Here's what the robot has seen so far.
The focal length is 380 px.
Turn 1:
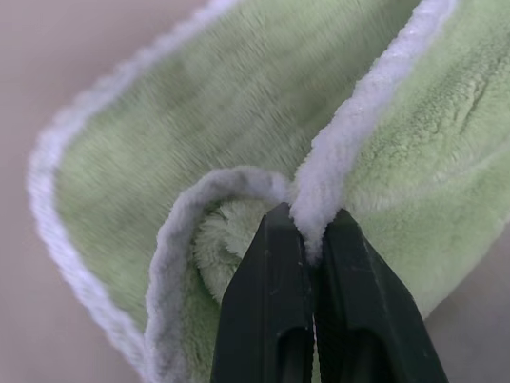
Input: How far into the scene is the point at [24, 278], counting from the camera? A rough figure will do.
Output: The range from the camera to the point at [24, 278] is 131 mm.
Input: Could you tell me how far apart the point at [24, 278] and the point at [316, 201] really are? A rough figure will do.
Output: The segment joining the point at [24, 278] and the point at [316, 201] has a length of 110 mm.
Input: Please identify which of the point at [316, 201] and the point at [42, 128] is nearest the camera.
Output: Out of the point at [316, 201] and the point at [42, 128], closest to the camera is the point at [316, 201].
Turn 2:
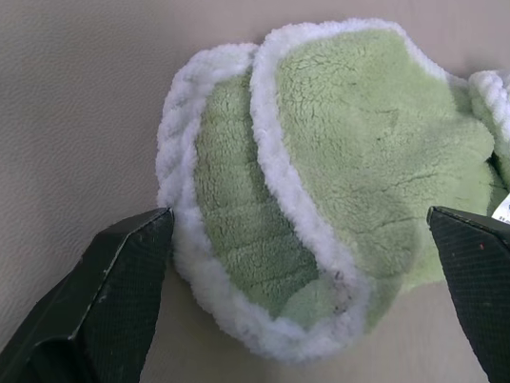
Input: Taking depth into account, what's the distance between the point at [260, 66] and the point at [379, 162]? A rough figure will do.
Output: The distance separating the point at [260, 66] and the point at [379, 162] is roughly 49 mm.
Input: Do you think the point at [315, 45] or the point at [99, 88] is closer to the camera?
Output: Of the point at [315, 45] and the point at [99, 88], nearest the camera position is the point at [99, 88].
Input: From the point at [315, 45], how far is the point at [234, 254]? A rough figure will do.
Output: Measured in 3D, the distance from the point at [315, 45] to the point at [234, 254] is 71 mm.
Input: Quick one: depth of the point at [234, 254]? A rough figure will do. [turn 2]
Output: The point at [234, 254] lies at roughly 98 mm from the camera.
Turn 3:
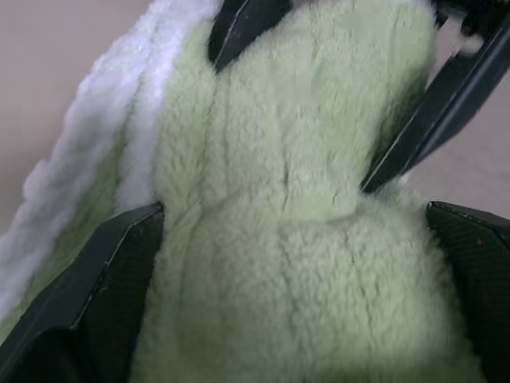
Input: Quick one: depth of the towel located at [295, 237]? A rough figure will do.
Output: The photo places the towel located at [295, 237] at a depth of 80 mm.
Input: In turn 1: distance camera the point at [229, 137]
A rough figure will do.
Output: The distance from the camera to the point at [229, 137] is 138 mm.
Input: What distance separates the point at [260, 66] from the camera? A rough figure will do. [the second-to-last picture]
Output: The point at [260, 66] appears at a camera distance of 109 mm.
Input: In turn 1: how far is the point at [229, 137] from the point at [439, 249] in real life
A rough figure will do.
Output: Taking depth into account, the point at [439, 249] and the point at [229, 137] are 79 mm apart.
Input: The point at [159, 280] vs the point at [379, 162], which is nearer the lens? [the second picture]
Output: Of the point at [159, 280] and the point at [379, 162], the shallower in depth is the point at [159, 280].
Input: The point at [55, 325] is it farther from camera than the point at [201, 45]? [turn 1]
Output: nope
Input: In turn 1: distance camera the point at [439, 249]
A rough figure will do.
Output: The point at [439, 249] is at a depth of 111 mm.
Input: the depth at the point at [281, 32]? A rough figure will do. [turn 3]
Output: The distance between the lens and the point at [281, 32] is 123 mm.
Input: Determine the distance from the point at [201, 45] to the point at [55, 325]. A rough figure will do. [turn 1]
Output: In the real scene, the point at [201, 45] and the point at [55, 325] are separated by 116 mm, point to point.
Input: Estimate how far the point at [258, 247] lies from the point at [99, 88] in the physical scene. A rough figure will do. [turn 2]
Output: The Euclidean distance from the point at [99, 88] to the point at [258, 247] measures 58 mm.
